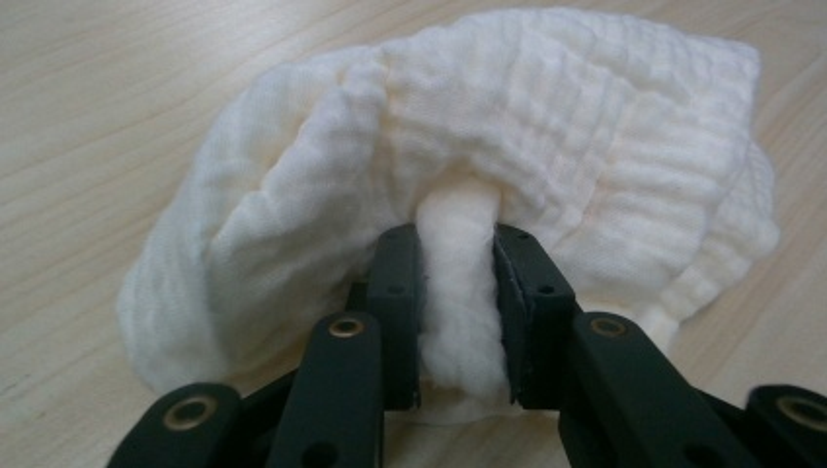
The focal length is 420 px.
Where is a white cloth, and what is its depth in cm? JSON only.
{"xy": [545, 147], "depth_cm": 9.8}
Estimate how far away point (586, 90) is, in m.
0.10
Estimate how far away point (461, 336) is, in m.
0.09
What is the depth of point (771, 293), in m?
0.12
